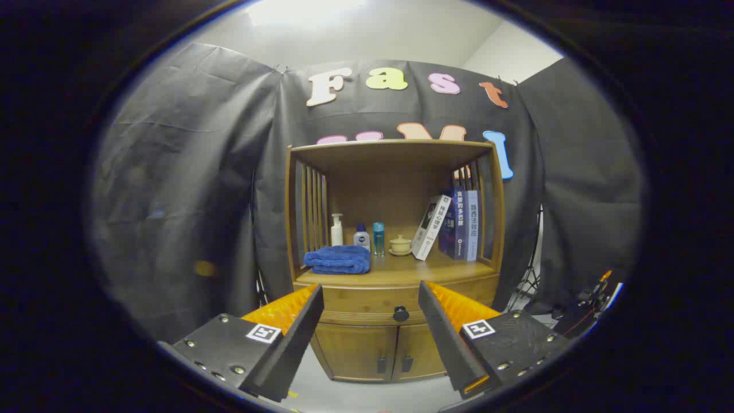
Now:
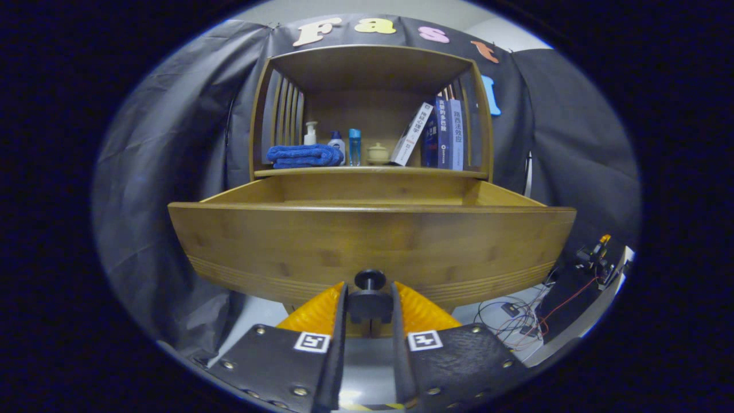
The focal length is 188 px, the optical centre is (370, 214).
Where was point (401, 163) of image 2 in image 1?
[422, 258]
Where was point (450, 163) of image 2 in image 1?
[465, 255]
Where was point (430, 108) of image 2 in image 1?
[448, 200]
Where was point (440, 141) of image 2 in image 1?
[457, 235]
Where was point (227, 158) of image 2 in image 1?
[255, 236]
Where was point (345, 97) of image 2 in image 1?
[366, 181]
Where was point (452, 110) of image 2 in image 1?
[469, 204]
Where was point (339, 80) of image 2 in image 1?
[360, 167]
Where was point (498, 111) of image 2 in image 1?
[510, 173]
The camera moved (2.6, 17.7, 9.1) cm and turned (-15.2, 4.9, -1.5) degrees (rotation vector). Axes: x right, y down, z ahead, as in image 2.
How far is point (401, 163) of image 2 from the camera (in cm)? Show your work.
In image 1: (422, 258)
Lens distortion: too large to triangulate
Estimated depth ≈ 53.2 cm
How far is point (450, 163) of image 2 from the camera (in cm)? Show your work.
In image 1: (465, 255)
Lens distortion: too large to triangulate
Estimated depth ≈ 49.4 cm
